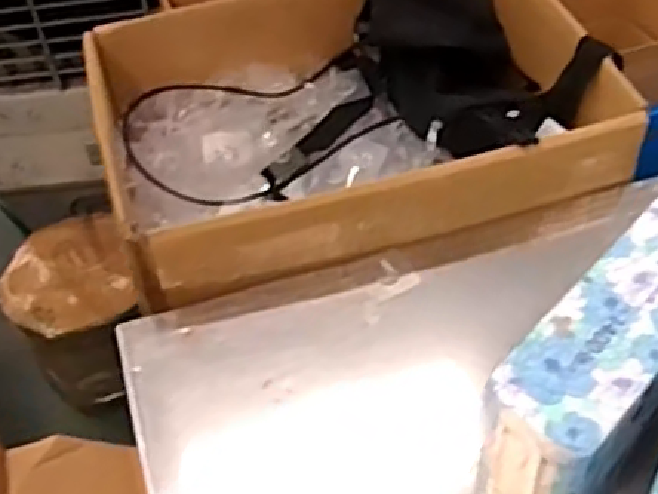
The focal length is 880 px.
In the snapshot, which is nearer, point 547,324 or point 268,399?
point 547,324

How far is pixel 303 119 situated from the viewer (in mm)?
1098

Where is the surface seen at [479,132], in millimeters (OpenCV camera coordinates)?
(176, -134, 1018)

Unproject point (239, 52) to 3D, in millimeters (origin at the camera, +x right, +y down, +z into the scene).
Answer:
(-118, -257, 1167)

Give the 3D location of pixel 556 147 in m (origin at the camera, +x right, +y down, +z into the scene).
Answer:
(0.236, -0.103, 0.896)

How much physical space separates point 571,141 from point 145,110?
0.549m

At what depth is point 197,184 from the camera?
999 millimetres

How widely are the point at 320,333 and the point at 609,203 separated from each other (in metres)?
0.346

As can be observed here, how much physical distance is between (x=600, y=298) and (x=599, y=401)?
0.090 m

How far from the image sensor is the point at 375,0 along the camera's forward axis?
112.0 cm

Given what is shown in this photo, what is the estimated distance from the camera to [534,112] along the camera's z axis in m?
1.019

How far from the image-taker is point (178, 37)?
3.734 feet

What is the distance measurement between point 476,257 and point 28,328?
99.3 centimetres

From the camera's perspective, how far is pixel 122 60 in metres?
1.101

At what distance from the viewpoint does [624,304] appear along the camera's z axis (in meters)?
0.641

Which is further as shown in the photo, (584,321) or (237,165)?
(237,165)

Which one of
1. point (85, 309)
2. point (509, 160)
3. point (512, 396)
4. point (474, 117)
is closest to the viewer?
point (512, 396)

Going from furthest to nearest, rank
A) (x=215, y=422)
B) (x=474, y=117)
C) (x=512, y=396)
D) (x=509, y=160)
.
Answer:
(x=474, y=117) → (x=509, y=160) → (x=215, y=422) → (x=512, y=396)

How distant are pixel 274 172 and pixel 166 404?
1.156 ft

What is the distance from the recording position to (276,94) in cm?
111.0

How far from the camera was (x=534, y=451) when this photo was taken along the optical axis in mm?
591

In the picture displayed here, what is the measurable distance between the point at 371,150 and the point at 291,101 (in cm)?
12.8

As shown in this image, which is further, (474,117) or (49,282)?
(49,282)
